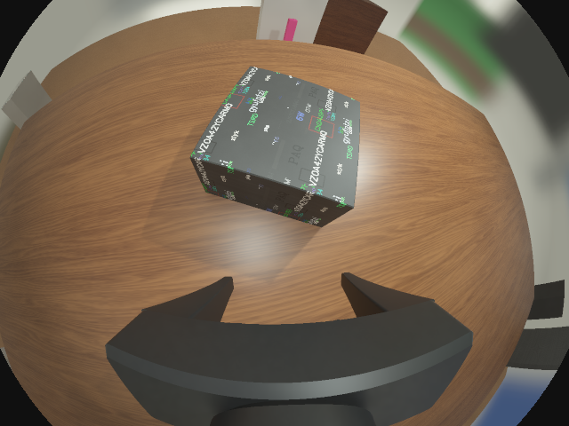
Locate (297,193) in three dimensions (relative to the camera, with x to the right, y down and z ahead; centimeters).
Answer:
(0.9, -1.4, 14.2)

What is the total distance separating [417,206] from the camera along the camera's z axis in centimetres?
24.2

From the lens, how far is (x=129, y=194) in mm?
173

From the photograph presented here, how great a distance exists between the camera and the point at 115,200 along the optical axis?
0.548 ft

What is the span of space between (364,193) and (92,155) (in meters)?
0.38

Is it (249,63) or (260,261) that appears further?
(249,63)

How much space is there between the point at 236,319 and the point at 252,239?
0.262 feet

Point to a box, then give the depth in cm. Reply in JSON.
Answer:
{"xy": [283, 147], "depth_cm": 14.2}

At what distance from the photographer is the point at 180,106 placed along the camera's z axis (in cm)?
21.6

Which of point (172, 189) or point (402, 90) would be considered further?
point (402, 90)

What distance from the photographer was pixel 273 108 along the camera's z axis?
152 millimetres

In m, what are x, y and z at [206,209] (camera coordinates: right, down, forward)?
(-0.078, -0.004, 0.187)

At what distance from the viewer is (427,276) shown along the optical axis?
0.21 metres

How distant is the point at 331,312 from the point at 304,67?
1.251 feet

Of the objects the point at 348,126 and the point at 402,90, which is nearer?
the point at 348,126

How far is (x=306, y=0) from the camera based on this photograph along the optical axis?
865 millimetres

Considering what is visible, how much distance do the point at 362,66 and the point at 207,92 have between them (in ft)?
1.14

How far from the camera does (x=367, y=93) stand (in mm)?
298
